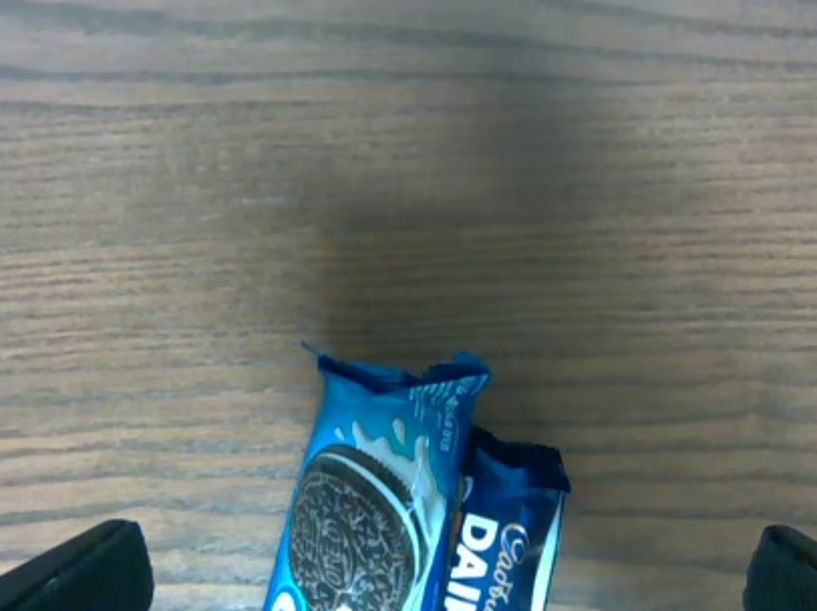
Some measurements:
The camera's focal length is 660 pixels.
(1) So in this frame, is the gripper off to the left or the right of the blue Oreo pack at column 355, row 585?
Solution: right
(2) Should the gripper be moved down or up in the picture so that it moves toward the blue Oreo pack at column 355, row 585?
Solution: down
